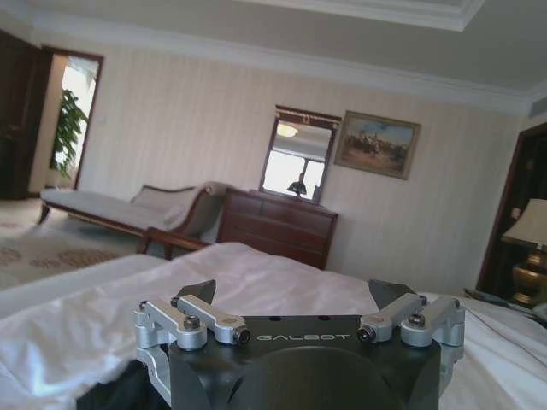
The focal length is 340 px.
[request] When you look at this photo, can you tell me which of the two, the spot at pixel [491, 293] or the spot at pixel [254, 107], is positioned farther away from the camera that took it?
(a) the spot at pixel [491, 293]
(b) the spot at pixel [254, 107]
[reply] (b)
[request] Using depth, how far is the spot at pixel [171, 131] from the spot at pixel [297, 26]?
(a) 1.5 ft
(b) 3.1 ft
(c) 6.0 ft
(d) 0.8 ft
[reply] (c)
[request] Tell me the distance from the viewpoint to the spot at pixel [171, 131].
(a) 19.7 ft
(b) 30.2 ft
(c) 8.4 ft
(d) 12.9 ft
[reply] (d)
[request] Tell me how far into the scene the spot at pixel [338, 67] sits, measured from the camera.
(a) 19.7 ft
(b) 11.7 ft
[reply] (b)
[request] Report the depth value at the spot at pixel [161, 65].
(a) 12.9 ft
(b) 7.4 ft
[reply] (a)
